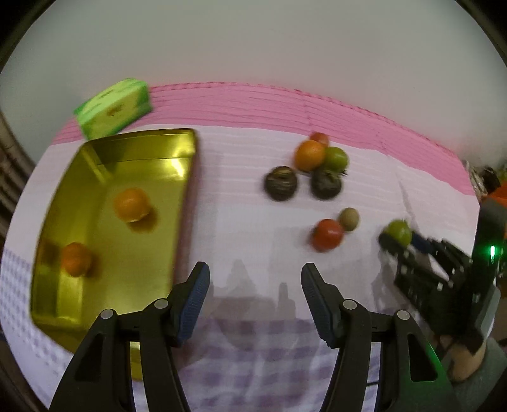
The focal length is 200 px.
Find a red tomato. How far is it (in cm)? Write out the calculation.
Position in the image: (328, 232)
Edges: (322, 251), (332, 219)
Apparent span = sqrt((332 - 322)**2 + (251 - 219)**2) = 34 px
True span ~ 3.2 cm
Distance from the camera = focal length * true span / apparent span = 200 * 3.2 / 34 = 18.8 cm
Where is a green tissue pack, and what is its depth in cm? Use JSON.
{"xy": [124, 102], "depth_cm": 22.2}
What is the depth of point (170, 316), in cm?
6.9
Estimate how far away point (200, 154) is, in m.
0.23
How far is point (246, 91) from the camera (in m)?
0.32
